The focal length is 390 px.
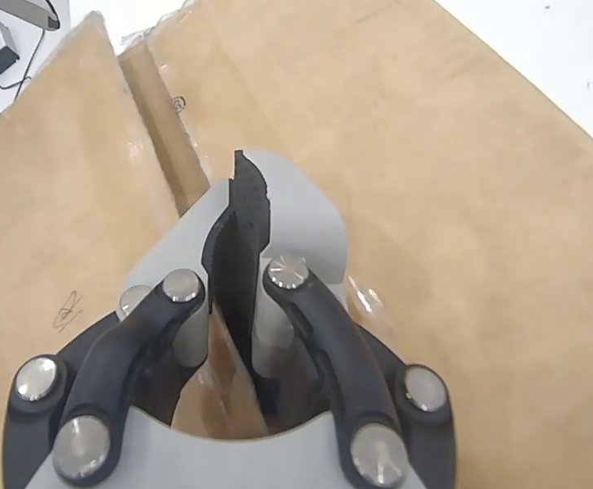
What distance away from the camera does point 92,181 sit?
151 mm

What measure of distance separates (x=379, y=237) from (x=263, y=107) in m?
0.070

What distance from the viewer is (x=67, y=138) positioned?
0.517 feet

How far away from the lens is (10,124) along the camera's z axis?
177 millimetres

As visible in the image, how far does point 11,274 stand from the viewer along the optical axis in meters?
0.157

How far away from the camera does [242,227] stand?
0.108 m

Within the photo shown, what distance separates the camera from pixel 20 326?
149mm

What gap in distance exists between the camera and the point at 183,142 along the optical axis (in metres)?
0.162

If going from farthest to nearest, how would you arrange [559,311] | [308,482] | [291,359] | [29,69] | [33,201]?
1. [29,69]
2. [33,201]
3. [559,311]
4. [291,359]
5. [308,482]

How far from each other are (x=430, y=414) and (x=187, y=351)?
4.8cm

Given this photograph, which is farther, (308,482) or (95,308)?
(95,308)

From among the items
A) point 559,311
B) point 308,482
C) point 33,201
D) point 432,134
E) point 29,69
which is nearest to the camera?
point 308,482

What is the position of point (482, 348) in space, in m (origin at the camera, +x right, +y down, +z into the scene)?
(0.048, 0.027, 0.114)

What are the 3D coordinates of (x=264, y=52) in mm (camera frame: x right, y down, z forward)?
(-14, -83, 161)

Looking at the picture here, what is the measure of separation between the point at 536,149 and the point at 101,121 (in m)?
0.160

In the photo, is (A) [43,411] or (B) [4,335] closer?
(A) [43,411]

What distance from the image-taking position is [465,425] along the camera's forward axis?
0.110 meters

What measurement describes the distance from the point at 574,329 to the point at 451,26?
4.33 inches

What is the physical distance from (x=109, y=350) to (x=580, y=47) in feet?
1.283

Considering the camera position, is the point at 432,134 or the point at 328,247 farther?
the point at 432,134

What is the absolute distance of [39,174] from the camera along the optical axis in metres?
0.162

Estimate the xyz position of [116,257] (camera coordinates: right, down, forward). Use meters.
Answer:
(-0.068, 0.005, 0.142)

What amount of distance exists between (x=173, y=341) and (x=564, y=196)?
0.381 feet
